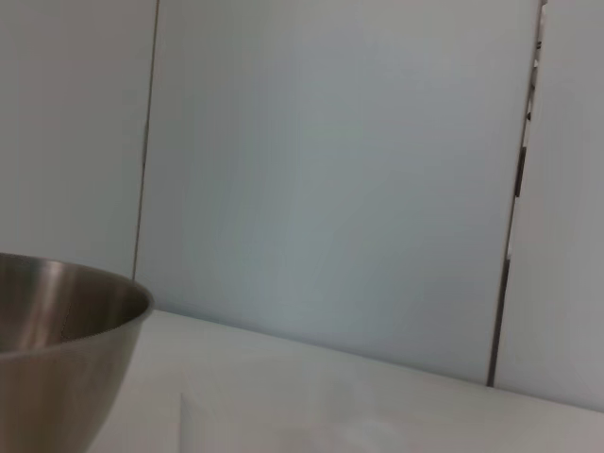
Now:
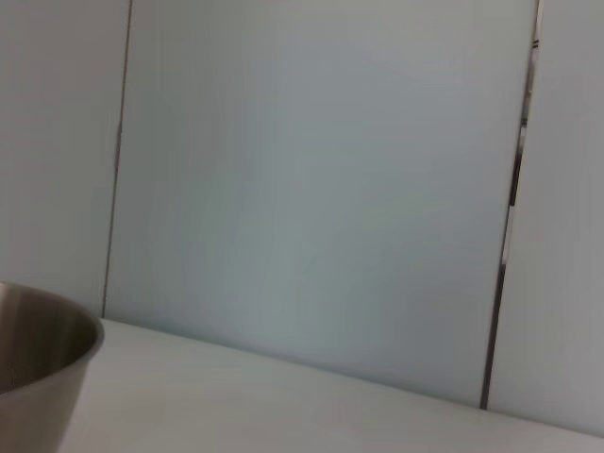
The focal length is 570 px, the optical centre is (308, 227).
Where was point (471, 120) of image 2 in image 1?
[478, 116]
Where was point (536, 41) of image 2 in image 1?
[539, 43]
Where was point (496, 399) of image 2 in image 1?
[502, 378]
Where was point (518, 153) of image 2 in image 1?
[523, 146]
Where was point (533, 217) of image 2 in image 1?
[537, 206]
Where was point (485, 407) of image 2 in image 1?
[492, 384]
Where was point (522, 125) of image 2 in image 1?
[526, 119]
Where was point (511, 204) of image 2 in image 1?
[516, 194]
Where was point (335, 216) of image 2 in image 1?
[350, 207]
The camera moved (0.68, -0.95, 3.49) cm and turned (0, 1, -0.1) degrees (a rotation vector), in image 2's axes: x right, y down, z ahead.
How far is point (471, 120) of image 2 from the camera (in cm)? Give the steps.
Match in image 1: (478, 116)
Lens distortion: small
Corrected for the turn = (478, 116) rotated by (0, -1, 0.1) degrees = (467, 117)
Disparity in x = 467 − 471 = -4 px, too small to triangulate
Depth ≈ 47.1 cm
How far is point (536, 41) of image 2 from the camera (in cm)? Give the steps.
Match in image 1: (539, 43)
Lens distortion: small
Corrected for the turn = (539, 43) rotated by (0, -1, 0.1) degrees = (528, 45)
Disparity in x = 528 − 536 = -8 px, too small to triangulate
Depth ≈ 44.9 cm
